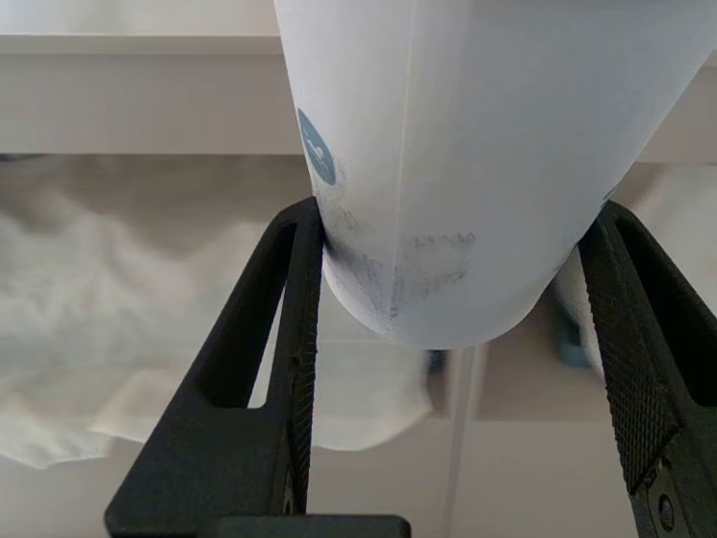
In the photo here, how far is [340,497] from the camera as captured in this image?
0.917 meters

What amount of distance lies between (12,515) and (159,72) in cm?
82.7

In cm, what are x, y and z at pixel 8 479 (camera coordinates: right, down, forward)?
(-48.8, 29.4, 91.8)

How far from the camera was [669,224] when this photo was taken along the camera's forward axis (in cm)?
65.8

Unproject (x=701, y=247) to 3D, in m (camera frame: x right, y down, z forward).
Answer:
(0.388, -0.024, 0.679)

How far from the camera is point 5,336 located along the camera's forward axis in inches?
31.92

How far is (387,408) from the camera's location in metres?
0.777

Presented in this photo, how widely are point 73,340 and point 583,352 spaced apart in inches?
25.59

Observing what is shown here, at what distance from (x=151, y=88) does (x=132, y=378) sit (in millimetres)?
454

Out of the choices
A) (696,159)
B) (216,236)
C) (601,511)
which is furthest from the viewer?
(601,511)

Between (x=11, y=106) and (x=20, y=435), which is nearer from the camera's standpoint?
(x=11, y=106)

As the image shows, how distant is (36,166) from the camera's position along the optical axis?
82.1 centimetres

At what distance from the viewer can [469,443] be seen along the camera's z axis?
0.807 metres

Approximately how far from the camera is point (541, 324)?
0.868 metres

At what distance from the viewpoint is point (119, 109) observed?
1.626 feet

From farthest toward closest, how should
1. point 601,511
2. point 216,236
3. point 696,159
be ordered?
point 601,511 > point 216,236 > point 696,159

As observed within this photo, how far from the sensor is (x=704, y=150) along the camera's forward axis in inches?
19.05

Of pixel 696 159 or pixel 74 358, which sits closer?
pixel 696 159

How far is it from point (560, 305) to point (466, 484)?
0.286 m

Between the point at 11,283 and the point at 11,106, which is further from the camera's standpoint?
the point at 11,283

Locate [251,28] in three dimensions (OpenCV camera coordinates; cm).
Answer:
(-7.6, -17.5, 45.4)

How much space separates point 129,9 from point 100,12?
0.069 feet

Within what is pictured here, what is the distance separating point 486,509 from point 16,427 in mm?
647
